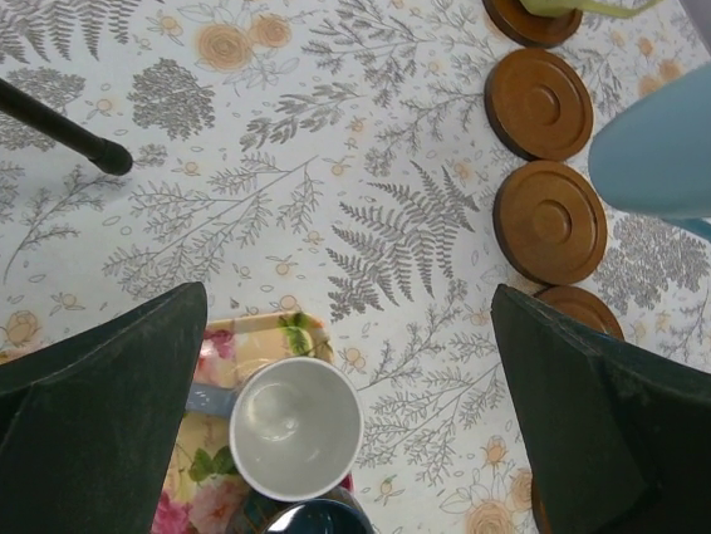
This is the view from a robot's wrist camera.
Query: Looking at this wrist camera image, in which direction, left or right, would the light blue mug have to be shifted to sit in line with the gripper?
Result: left
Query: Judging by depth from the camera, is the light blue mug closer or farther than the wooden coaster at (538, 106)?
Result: closer
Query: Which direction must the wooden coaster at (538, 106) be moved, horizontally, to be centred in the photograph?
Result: left
